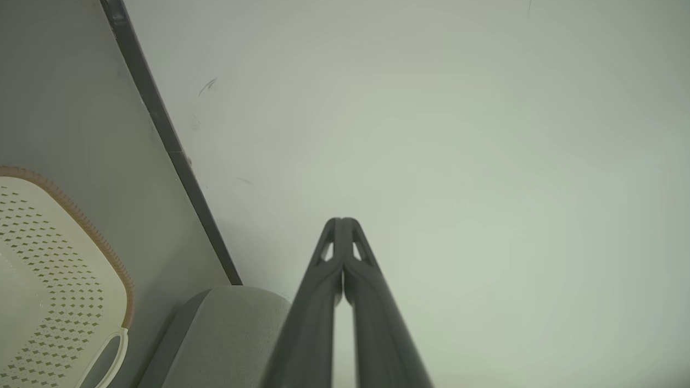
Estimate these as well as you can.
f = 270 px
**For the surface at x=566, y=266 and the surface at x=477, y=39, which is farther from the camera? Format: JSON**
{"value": "surface at x=566, y=266"}

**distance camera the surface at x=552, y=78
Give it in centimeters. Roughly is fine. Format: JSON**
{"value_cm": 38}

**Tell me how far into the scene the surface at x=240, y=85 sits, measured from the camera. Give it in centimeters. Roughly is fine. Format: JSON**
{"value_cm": 44}

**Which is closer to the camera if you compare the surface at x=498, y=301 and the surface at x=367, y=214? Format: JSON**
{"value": "surface at x=367, y=214"}

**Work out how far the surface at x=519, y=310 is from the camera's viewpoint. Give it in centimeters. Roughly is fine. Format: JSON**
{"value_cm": 60}

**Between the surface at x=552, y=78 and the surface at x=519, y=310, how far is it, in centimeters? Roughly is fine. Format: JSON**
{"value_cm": 51}

